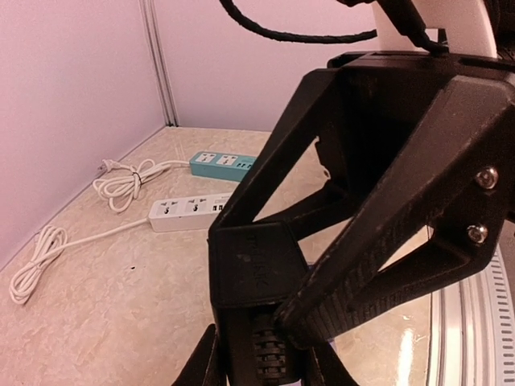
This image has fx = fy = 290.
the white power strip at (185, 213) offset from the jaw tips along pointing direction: 31.8 centimeters
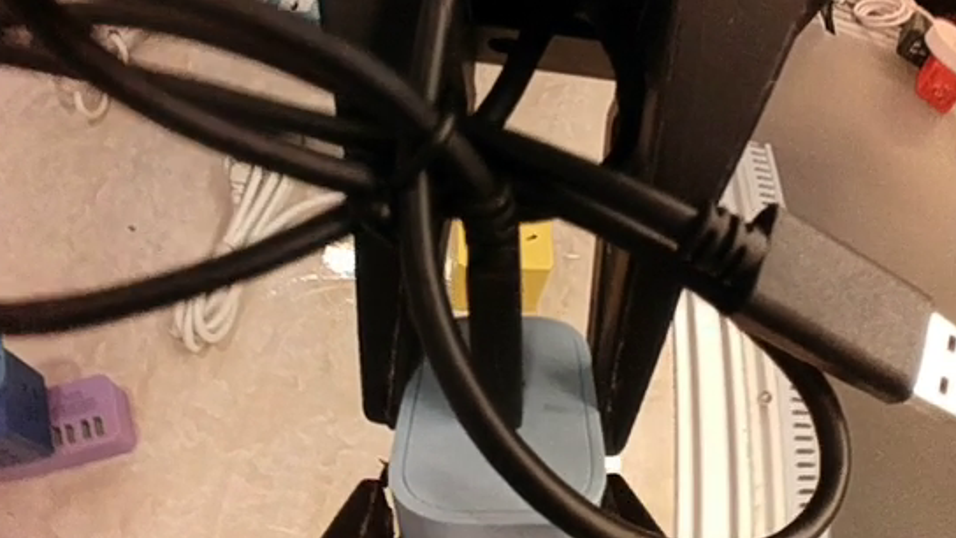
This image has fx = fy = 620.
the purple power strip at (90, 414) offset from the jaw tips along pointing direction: 17.0 centimeters
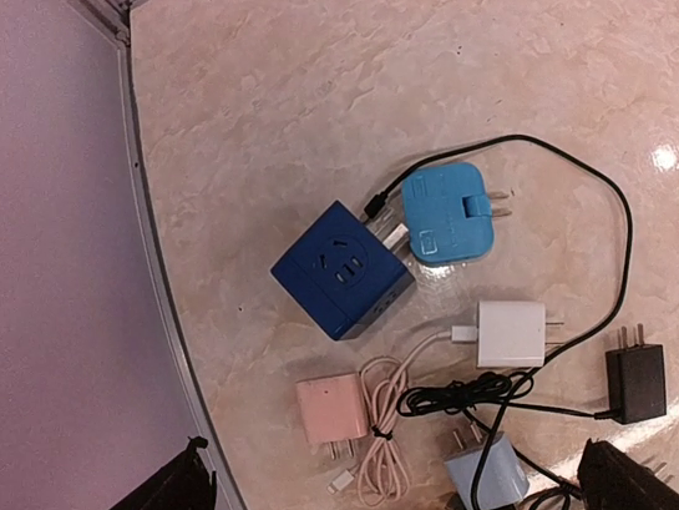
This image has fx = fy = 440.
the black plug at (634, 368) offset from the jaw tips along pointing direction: 12.8 centimeters
